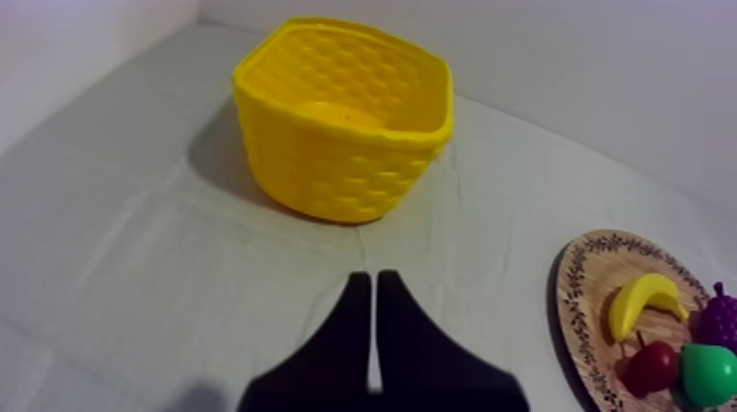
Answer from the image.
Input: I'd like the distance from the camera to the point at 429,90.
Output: 45.1 centimetres, roughly.
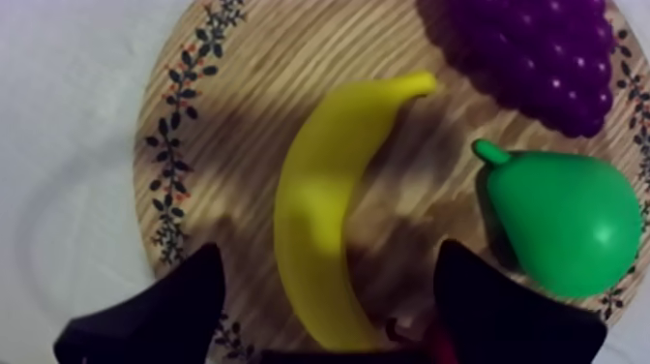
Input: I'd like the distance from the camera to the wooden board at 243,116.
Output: 18.3 centimetres, roughly.
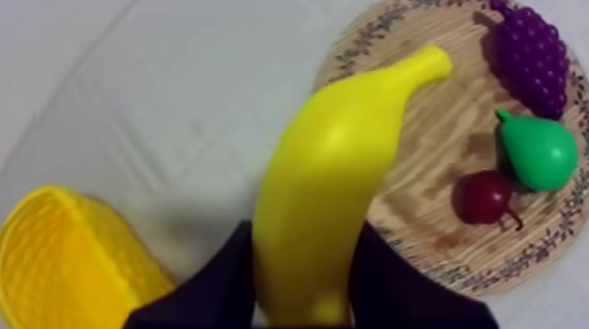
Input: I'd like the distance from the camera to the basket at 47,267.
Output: 36.1 centimetres, roughly.
